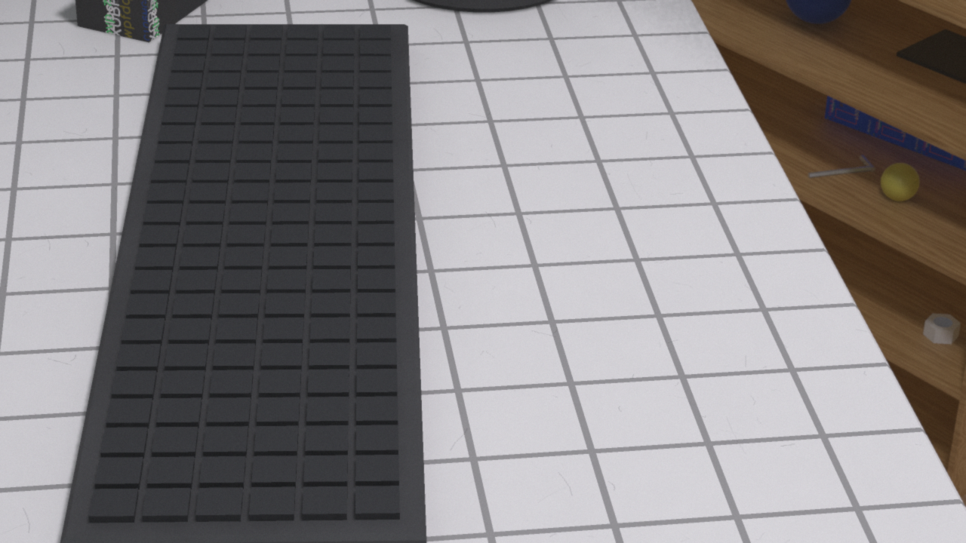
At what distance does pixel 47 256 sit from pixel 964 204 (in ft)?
4.707

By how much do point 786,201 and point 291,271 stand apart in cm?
24.7

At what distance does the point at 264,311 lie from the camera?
865mm

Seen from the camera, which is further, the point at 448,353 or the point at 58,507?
the point at 448,353

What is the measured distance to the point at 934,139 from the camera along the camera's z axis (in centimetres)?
202.1

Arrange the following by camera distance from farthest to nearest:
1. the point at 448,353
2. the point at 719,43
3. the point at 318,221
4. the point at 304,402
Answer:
the point at 719,43 > the point at 318,221 > the point at 448,353 > the point at 304,402

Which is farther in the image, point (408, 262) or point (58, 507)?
point (408, 262)

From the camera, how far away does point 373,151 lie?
981 millimetres

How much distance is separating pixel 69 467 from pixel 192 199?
18.1 centimetres

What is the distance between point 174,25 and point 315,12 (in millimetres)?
88

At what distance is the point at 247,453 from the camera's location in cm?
78.1

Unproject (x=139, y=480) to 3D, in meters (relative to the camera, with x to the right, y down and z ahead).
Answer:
(-0.126, 0.077, 0.763)

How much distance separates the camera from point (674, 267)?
930 millimetres

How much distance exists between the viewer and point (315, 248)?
904 millimetres

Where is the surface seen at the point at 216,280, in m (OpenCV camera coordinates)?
(-0.113, 0.004, 0.885)

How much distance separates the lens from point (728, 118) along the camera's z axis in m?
1.054

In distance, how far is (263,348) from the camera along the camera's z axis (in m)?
0.837

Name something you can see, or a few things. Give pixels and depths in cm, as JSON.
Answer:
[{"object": "keyboard", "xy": [263, 301], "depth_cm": 87.2}]
